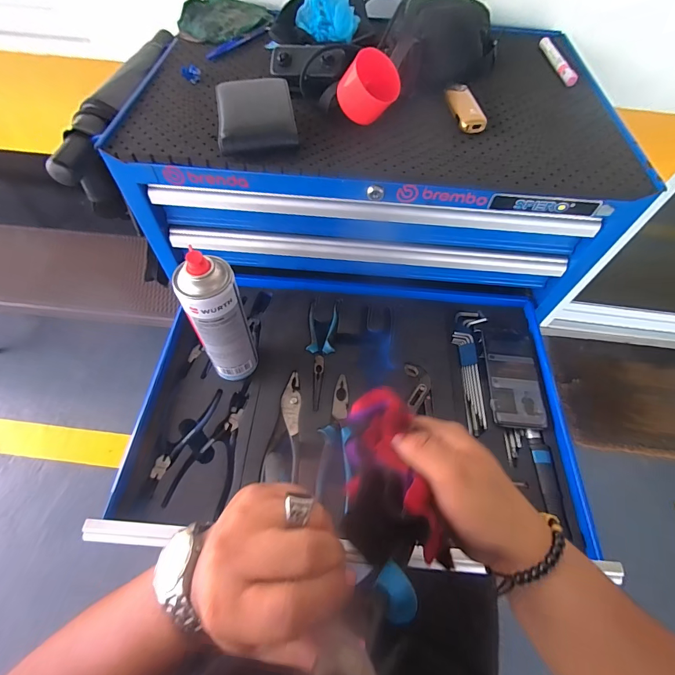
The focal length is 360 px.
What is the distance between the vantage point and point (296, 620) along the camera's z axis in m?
0.173

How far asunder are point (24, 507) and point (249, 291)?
3.766 ft

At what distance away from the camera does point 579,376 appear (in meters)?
1.400

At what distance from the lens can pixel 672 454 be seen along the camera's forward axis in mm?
1172

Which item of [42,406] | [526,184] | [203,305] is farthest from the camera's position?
[42,406]

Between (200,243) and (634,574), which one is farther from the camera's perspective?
(634,574)

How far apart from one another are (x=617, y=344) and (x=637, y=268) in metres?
1.147

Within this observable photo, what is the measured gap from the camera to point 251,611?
176 millimetres

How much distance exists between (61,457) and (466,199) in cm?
141.8

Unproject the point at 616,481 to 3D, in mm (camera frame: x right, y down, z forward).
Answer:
(1103, 569, 1412)

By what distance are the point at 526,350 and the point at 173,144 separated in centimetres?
57.4

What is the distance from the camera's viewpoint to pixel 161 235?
529 millimetres

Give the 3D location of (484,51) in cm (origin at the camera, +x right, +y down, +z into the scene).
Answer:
(22.5, -43.7, 54.6)

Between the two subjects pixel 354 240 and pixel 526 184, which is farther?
pixel 354 240

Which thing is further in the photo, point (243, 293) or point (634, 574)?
point (634, 574)

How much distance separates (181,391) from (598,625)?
509 mm

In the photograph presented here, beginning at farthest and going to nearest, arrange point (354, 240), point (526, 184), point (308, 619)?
point (354, 240)
point (526, 184)
point (308, 619)

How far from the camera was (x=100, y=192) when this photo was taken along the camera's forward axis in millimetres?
581

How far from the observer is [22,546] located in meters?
1.081

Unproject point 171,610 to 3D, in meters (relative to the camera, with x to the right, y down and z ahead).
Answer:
(-0.111, 0.183, 0.238)

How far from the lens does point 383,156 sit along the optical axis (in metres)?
0.436

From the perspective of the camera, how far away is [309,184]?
0.438m

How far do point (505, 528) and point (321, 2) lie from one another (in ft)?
2.332
